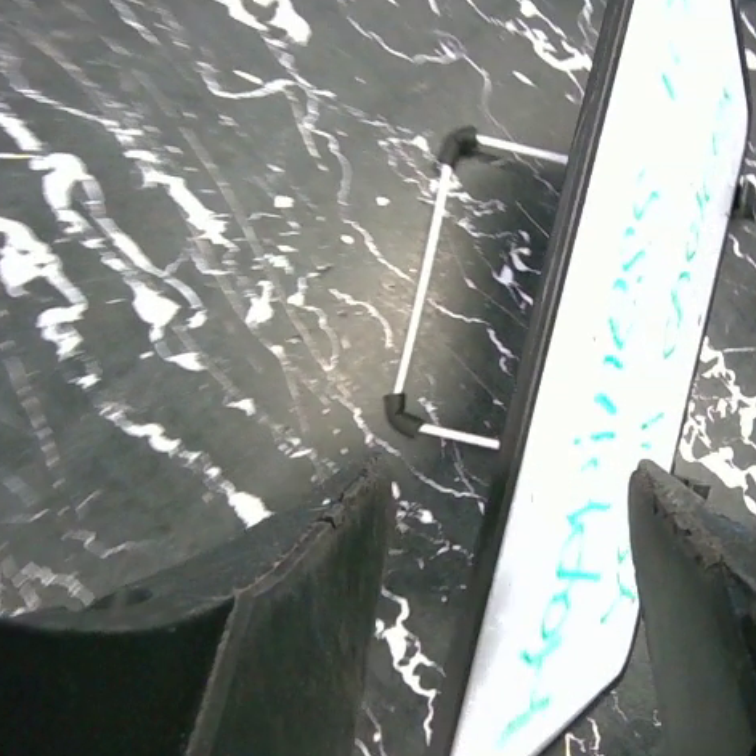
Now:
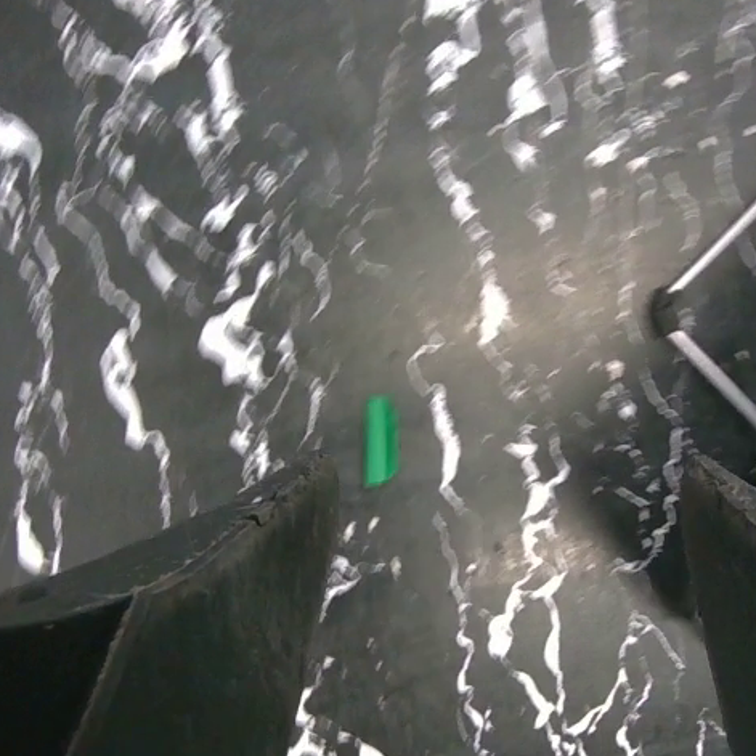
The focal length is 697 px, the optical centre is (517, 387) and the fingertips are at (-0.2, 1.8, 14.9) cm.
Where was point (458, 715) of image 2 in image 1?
out of view
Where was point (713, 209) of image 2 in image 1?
[386, 298]
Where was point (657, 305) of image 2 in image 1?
[392, 414]
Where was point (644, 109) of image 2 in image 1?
[267, 253]
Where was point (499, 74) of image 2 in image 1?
[117, 305]
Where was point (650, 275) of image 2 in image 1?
[370, 390]
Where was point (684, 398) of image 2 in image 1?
[468, 476]
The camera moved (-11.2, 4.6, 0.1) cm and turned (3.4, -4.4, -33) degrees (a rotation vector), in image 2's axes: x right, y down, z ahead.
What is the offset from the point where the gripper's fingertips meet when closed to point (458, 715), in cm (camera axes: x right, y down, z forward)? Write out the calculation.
Same point in image 1: out of view, so can't triangulate
Estimated depth ~ 34.6 cm
Right of the camera = (x - centre x) * depth / focal length = (458 - 517) * 34.6 / 697 = -2.9 cm
Down from the camera = (y - centre y) * depth / focal length = (715 - 387) * 34.6 / 697 = 16.3 cm
Offset = (right, down, depth) - fingertips = (-2.9, 16.3, 34.6) - (-0.2, 1.8, 14.9) = (-2.7, 14.5, 19.7) cm
Is that point where the fingertips would close? no
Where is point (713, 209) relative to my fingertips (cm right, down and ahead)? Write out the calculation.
Same point in image 1: (386, 298)
Lens distortion: small
With the camera's turn undone = (386, 298) rotated by (-3.4, 4.4, 33) degrees = (495, 297)
Parallax in x = 495 - 713 = -218 px
Pixels from centre = 495 - 517 = -22 px
Depth = (focal length * move right - pixels from centre * move ahead) / parallax = (697 * (-11.2) - (-22) * 0.1) / (-218) = (-7806.4 - (-2.2)) / (-218) = -7804.2 / (-218) = 35.8 cm
Right of the camera = (x - centre x) * depth / focal length = (713 - 517) * 35.8 / 697 = 10.1 cm
Down from the camera = (y - centre y) * depth / focal length = (209 - 387) * 35.8 / 697 = -9.1 cm
Offset = (right, down, depth) - fingertips = (10.1, -9.1, 35.8) - (-0.2, 1.8, 14.9) = (10.3, -10.9, 20.9) cm
Is that point where the fingertips would close? no
